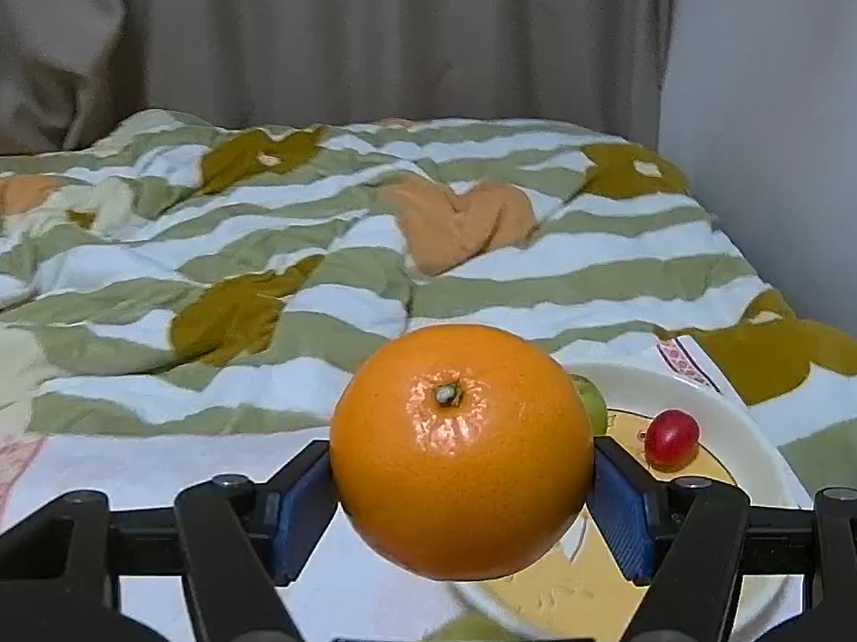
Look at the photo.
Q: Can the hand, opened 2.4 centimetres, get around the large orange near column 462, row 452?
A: No.
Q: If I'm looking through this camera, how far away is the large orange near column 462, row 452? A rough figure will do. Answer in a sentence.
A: The scene depth at the large orange near column 462, row 452 is 12 centimetres.
